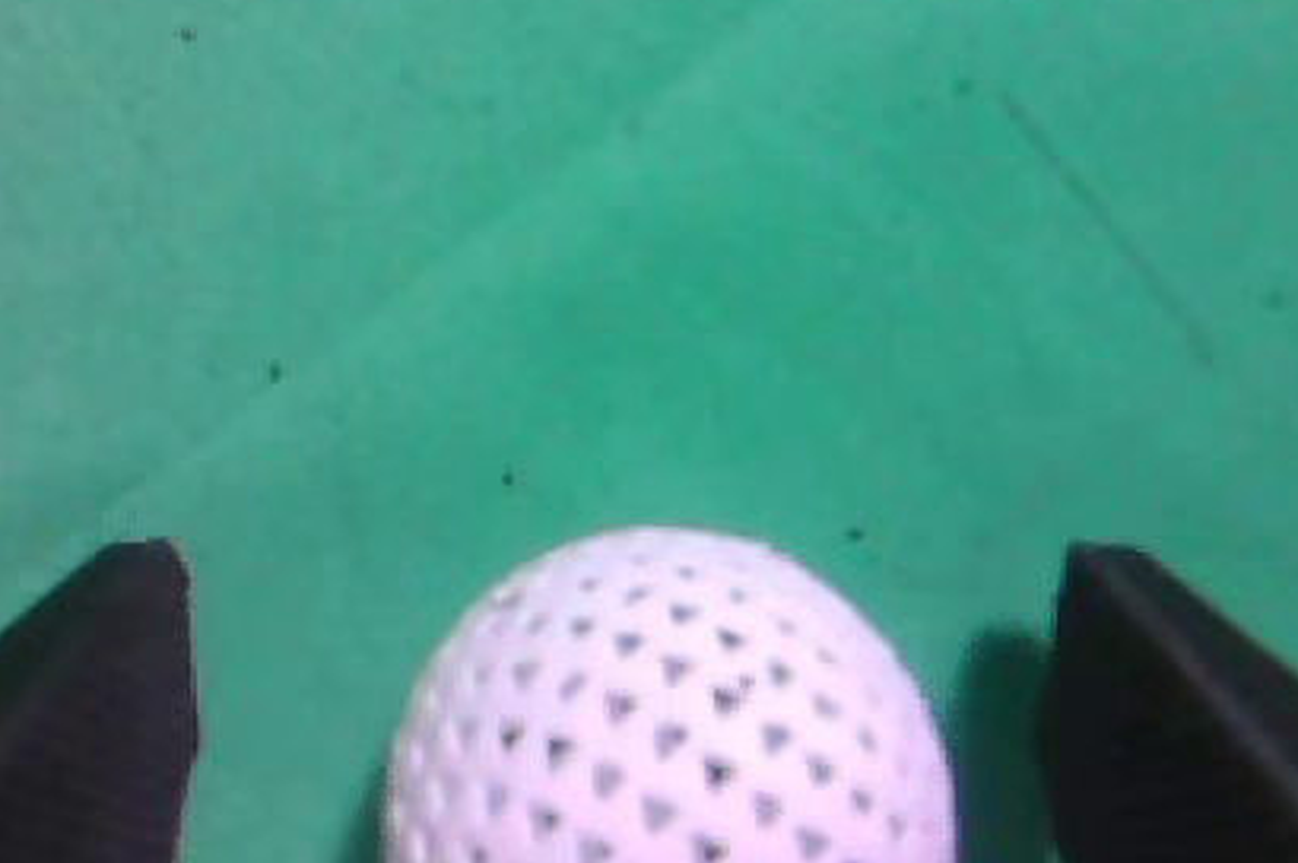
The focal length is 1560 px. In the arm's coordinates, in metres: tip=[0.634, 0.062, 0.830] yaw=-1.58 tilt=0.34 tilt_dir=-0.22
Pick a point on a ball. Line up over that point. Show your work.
Ball: at (664, 791)
Going straight down, the gripper lands at: (632, 664)
Offset right in the picture ≈ -0.001 m
Offset up in the picture ≈ 0.000 m
Picture right, in the arm's axes = (cos(yaw), sin(yaw)) = (cos(-1.58), sin(-1.58)) = (-0.009, -1.000)
Picture up, in the arm's axes = (-sin(yaw), cos(yaw)) = (1.000, -0.009)
Move = offset right · picture right + offset up · picture up = -0.001 · (-0.009, -1.000) + 0.000 · (1.000, -0.009) = (0.000, 0.001) m
New position = tip + move = (0.634, 0.062) + (0.000, 0.001) = (0.634, 0.063) m
Distance to move = √(0.000² + 0.001²) = 0.001 m
Lined up before the move (within 0.02 m)? 0.001 < 0.02, so yes
